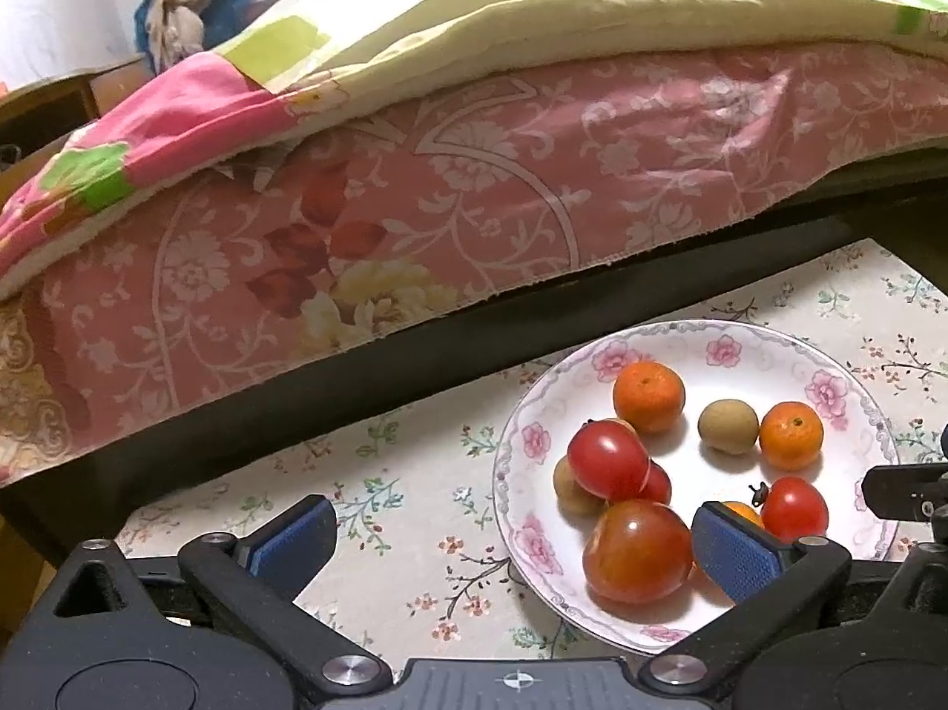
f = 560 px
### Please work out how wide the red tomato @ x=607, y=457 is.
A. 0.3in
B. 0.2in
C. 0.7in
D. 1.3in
D. 1.3in

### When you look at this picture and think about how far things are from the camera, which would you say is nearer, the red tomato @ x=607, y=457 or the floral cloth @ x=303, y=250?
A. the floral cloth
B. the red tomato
B. the red tomato

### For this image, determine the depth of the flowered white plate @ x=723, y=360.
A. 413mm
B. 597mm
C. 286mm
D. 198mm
C. 286mm

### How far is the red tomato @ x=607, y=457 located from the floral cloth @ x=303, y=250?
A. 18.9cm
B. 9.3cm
A. 18.9cm

